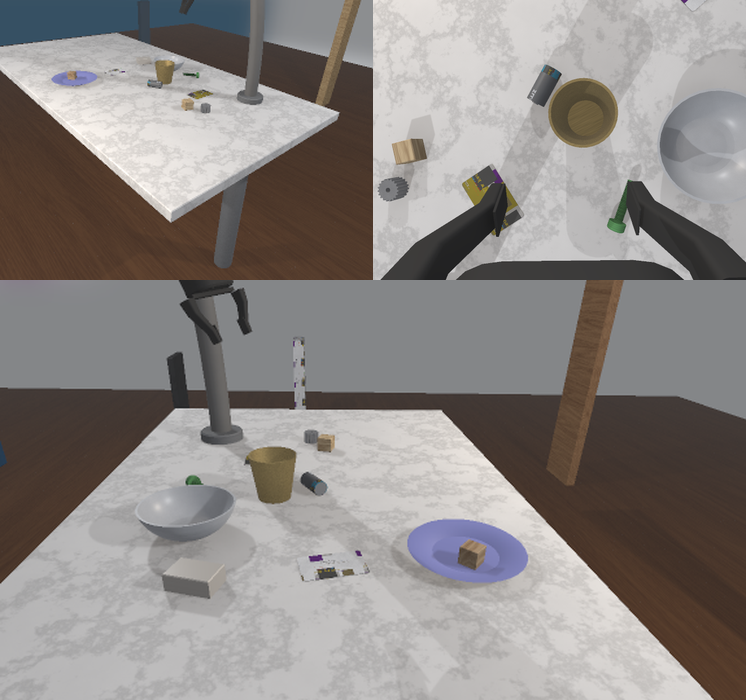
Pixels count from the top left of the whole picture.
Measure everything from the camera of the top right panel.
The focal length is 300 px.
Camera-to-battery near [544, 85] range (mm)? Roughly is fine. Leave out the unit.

387

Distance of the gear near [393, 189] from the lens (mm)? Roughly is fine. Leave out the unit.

415

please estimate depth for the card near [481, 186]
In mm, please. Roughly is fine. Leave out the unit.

422

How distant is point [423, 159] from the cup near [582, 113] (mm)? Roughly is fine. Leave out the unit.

233

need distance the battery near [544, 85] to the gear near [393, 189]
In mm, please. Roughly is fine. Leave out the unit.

254

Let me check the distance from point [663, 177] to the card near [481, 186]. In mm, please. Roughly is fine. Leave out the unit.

248

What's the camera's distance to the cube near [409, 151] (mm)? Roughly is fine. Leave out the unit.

406

